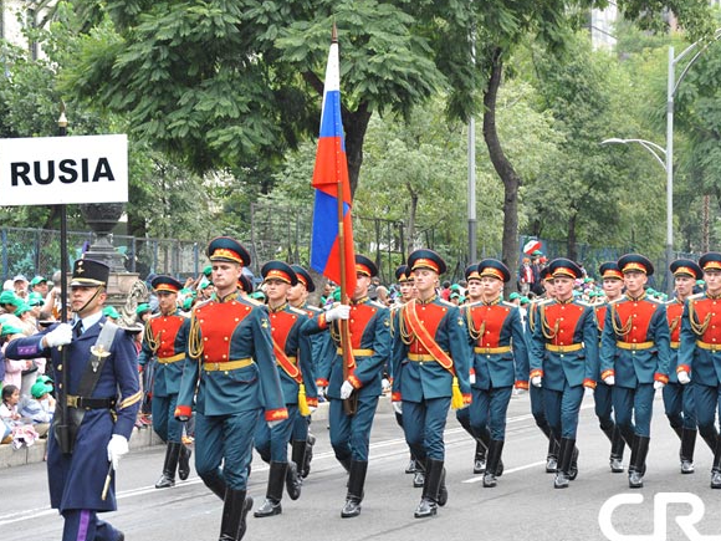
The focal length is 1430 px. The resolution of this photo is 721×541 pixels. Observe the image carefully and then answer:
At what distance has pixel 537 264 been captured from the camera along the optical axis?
37.3m

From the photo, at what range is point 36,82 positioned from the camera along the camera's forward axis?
34.8 meters

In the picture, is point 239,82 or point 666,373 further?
point 239,82

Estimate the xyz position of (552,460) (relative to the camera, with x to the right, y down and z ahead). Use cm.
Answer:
(186, 185, 1387)

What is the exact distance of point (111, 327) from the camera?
8304 mm

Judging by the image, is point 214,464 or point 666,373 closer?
point 214,464

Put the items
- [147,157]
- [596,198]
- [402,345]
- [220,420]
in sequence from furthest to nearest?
1. [596,198]
2. [147,157]
3. [402,345]
4. [220,420]

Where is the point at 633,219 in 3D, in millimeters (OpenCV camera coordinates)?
(10008, -1870, 52401)

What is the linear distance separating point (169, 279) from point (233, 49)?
8877 mm

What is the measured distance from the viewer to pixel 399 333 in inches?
463

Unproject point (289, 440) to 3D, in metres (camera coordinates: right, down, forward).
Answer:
(-0.63, 1.50, 12.63)

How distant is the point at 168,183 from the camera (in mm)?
41380

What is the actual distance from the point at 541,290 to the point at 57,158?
26.3 m

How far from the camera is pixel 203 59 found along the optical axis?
2175 centimetres

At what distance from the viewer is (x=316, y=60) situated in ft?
67.8

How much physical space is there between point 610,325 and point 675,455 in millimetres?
2266

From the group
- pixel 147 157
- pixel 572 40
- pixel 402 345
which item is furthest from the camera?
pixel 147 157

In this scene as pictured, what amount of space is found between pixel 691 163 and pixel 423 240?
58.6ft

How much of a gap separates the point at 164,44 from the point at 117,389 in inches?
537

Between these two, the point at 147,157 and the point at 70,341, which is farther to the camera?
the point at 147,157

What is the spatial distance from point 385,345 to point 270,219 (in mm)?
17111

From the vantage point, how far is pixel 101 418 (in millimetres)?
8265

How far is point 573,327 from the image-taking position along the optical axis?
44.5 ft
